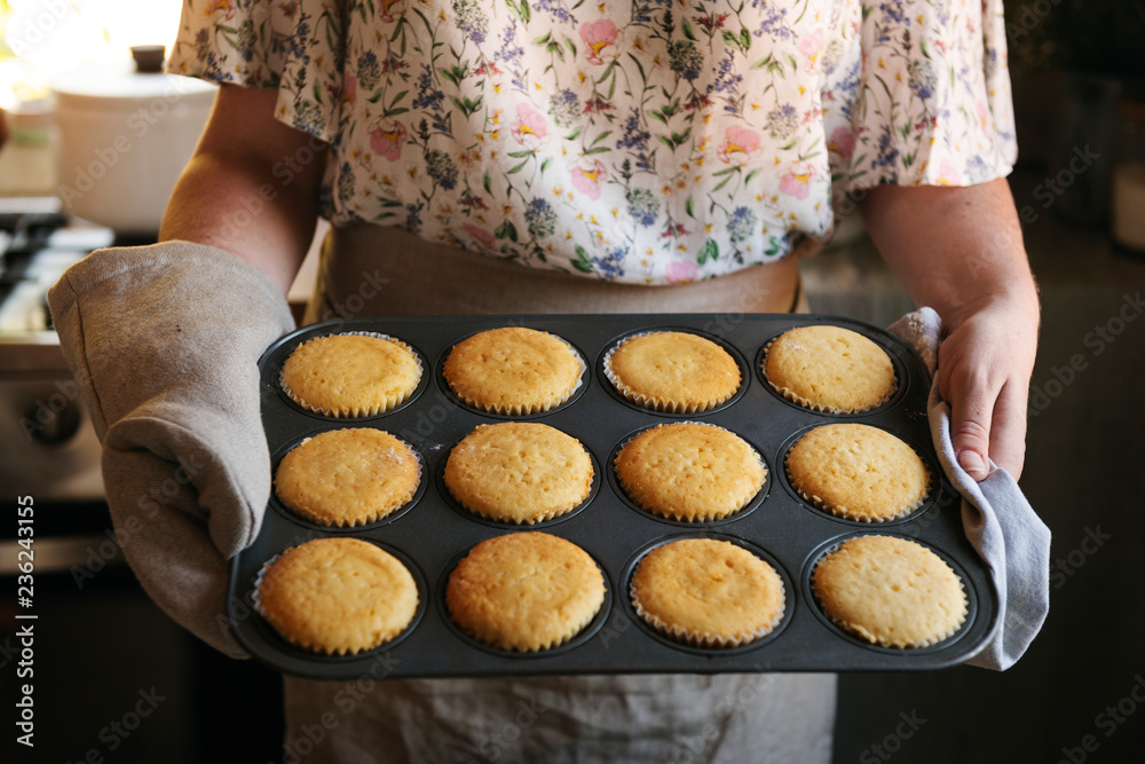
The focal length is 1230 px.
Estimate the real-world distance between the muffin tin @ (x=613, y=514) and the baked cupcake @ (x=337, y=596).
approx. 15.1 cm

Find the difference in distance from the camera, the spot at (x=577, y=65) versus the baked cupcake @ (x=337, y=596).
approx. 10.7 cm

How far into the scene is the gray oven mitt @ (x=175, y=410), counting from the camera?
approx. 57.8 cm

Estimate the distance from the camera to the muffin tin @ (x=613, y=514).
approx. 65.0 cm

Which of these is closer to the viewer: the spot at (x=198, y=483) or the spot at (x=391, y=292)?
the spot at (x=198, y=483)

